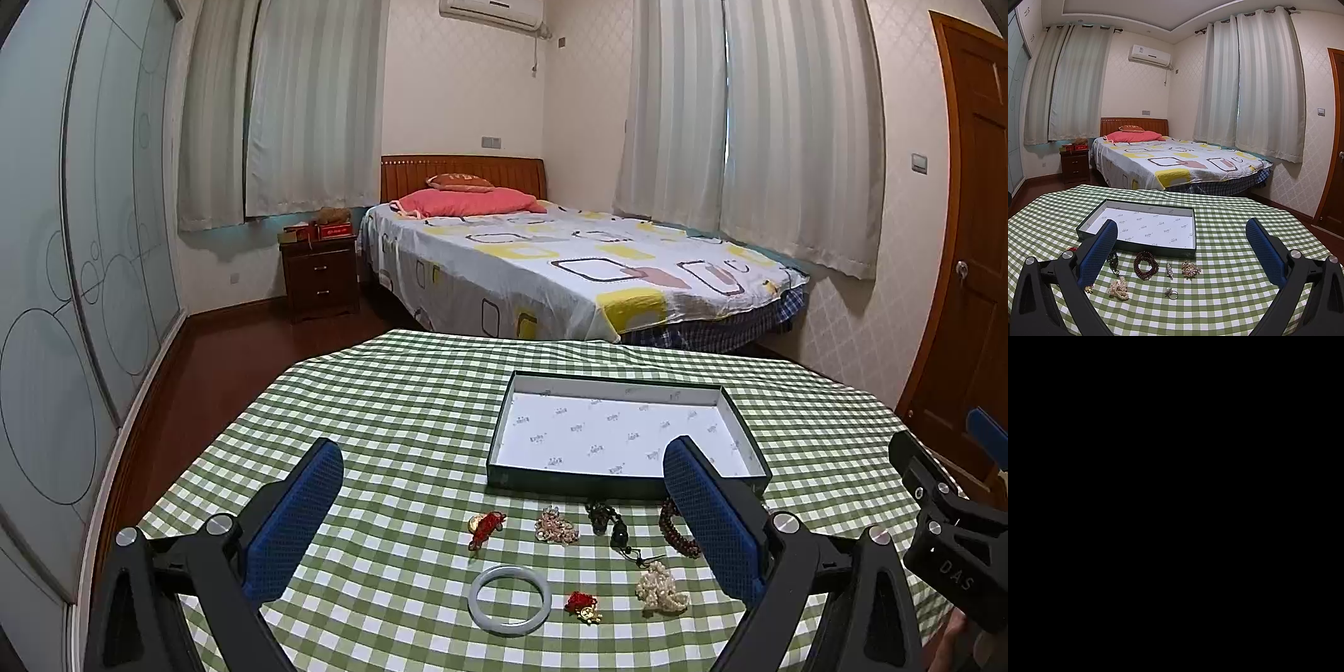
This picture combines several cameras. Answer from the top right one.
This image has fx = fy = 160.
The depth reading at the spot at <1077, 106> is 206 centimeters.
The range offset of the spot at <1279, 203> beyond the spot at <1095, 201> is 96 centimeters.
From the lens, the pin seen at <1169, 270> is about 30 centimeters away.
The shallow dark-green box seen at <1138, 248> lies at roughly 35 centimeters from the camera.
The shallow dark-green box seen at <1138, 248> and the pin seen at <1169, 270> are 10 centimeters apart.
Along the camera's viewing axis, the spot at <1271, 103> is 145 centimeters out.
